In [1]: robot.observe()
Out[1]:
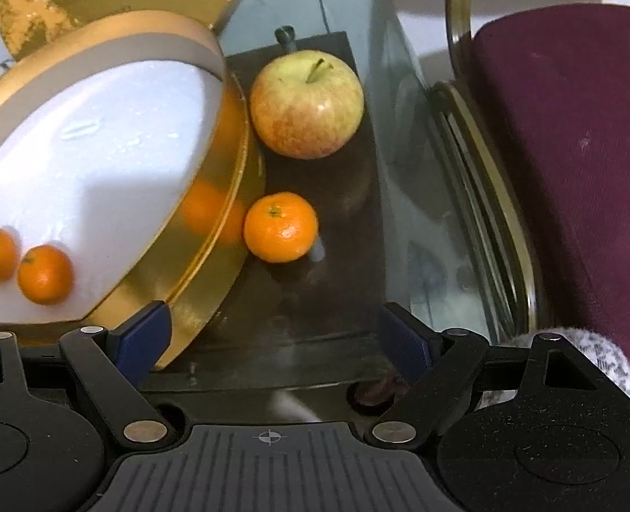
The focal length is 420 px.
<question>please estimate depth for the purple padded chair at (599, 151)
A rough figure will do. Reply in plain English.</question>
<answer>The camera is separated from the purple padded chair at (599, 151) by 27 cm.</answer>
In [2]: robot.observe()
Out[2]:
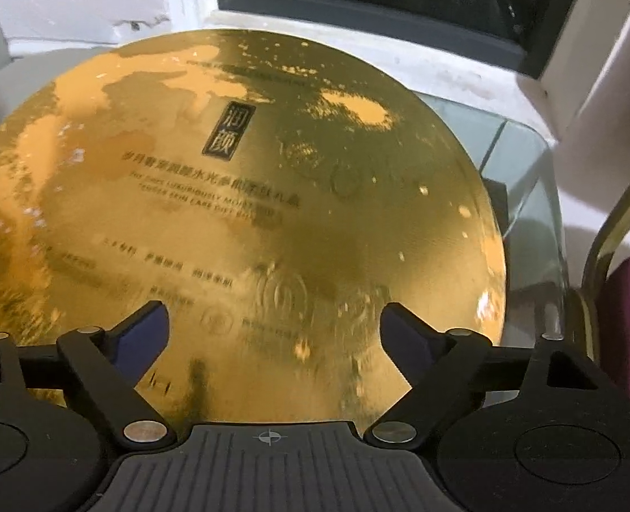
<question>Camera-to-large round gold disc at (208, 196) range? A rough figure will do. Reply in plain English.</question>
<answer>As far as I can tell, the large round gold disc at (208, 196) is 23 cm from the camera.</answer>
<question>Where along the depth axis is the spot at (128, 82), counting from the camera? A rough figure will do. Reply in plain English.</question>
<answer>The spot at (128, 82) has a depth from the camera of 26 cm.</answer>
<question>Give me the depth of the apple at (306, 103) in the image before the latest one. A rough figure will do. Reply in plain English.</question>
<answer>As far as I can tell, the apple at (306, 103) in the image before the latest one is 25 cm from the camera.</answer>
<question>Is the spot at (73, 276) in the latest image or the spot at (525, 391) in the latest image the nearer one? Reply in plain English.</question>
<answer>Measured from the camera, the closer of the spot at (73, 276) in the latest image and the spot at (525, 391) in the latest image is the spot at (525, 391) in the latest image.</answer>
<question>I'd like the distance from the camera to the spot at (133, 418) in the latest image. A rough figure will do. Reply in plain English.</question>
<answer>The z-distance from the camera to the spot at (133, 418) in the latest image is 6 cm.</answer>
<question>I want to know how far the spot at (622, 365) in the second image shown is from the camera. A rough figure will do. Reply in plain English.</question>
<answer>The spot at (622, 365) in the second image shown is at a depth of 32 cm.</answer>
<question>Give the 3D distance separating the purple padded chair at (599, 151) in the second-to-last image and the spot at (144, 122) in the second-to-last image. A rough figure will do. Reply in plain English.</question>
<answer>The real-world distance between the purple padded chair at (599, 151) in the second-to-last image and the spot at (144, 122) in the second-to-last image is approximately 38 cm.</answer>
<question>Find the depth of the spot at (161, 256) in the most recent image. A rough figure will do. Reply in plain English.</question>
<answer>As far as I can tell, the spot at (161, 256) in the most recent image is 21 cm from the camera.</answer>
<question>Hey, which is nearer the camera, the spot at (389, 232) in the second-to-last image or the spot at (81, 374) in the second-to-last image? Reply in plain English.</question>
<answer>In the comparison between the spot at (389, 232) in the second-to-last image and the spot at (81, 374) in the second-to-last image, the closer to the camera is the spot at (81, 374) in the second-to-last image.</answer>
